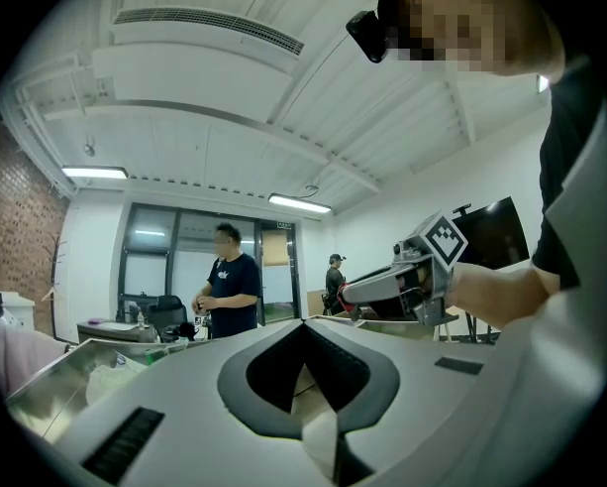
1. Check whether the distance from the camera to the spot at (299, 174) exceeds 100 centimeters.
yes
